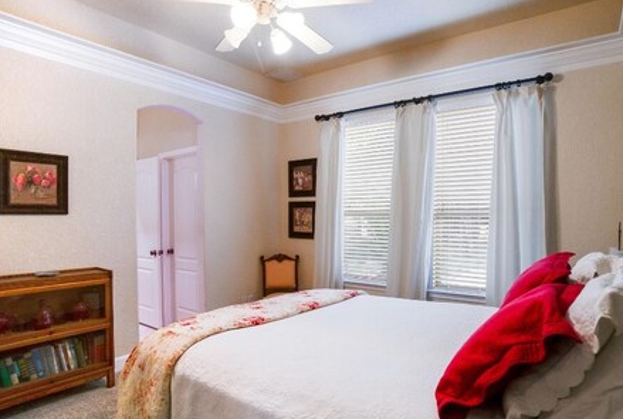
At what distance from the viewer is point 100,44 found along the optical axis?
3.14 meters

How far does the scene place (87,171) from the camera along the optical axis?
122 inches

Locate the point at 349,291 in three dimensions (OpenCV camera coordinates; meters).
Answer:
(0.29, 0.61, 2.75)

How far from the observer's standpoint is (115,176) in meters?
3.27

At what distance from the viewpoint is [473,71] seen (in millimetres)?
3328

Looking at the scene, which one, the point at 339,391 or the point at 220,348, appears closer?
the point at 339,391

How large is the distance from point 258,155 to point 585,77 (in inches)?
126

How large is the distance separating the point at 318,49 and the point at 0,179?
2.33m

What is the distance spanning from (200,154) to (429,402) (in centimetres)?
338

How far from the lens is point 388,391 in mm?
1193

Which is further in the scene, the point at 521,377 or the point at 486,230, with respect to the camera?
the point at 486,230

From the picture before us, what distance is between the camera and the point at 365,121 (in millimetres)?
3966

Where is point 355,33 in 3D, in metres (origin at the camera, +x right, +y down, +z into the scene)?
(0.40, -1.59, 3.44)

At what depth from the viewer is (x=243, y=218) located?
4299mm

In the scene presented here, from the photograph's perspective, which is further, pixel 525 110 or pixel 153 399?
pixel 525 110

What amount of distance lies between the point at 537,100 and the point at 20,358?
424 cm

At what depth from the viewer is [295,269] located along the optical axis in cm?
437

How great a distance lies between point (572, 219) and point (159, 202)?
4.29 metres

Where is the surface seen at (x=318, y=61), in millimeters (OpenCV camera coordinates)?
(85, -1578, 4093)

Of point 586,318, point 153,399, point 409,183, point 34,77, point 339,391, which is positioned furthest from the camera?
point 409,183

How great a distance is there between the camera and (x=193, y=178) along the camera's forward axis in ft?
14.4

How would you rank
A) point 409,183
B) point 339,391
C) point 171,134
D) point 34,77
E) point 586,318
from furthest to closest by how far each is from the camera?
point 171,134 → point 409,183 → point 34,77 → point 339,391 → point 586,318

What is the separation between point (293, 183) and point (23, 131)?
2549 millimetres
